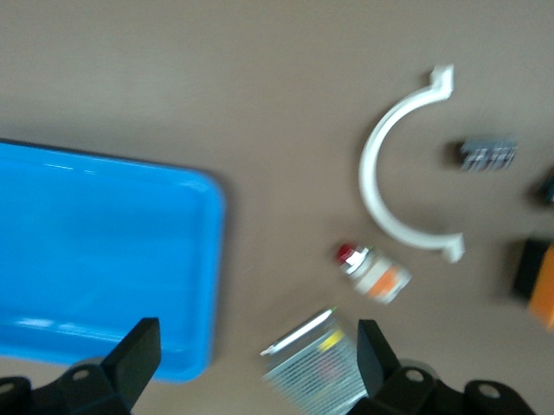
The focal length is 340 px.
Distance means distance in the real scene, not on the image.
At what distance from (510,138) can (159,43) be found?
0.372 m

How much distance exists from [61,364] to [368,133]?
45.8 centimetres

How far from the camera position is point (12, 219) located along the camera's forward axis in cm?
38.7

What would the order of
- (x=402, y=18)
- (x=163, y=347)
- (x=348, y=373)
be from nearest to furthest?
(x=402, y=18), (x=348, y=373), (x=163, y=347)

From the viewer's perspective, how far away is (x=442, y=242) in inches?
14.24

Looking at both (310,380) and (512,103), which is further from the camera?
(310,380)

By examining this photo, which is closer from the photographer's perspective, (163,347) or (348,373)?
(348,373)

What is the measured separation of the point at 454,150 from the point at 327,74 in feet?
0.512

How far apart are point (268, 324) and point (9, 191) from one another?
13.35 inches

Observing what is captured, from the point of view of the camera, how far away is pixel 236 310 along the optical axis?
414 mm

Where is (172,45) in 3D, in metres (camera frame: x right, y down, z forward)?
(-0.107, -0.166, 0.332)

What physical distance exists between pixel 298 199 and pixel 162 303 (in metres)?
0.212

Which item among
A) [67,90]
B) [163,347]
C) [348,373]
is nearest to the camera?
[67,90]

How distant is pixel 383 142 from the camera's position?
0.351 m

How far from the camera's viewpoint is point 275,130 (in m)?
0.353

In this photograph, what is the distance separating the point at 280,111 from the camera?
1.140 ft

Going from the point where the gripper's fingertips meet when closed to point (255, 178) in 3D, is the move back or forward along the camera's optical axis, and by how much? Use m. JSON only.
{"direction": "forward", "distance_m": 0.203}

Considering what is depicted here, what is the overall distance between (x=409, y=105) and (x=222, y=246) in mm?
249

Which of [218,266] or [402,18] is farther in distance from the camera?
[218,266]

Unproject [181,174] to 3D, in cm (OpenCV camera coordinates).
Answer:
(-9.8, -3.7, 33.5)

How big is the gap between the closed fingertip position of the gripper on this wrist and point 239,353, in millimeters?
297

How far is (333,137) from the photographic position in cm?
35.3

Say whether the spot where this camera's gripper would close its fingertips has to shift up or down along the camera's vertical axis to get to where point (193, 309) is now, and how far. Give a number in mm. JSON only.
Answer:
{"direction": "down", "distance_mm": 59}

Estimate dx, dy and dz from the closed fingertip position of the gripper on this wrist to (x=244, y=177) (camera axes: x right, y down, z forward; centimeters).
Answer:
(-2.8, -9.9, 20.3)

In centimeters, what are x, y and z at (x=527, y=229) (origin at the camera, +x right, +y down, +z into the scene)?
(27.9, 2.1, 37.4)

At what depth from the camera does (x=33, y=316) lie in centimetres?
42.3

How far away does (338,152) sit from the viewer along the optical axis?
357mm
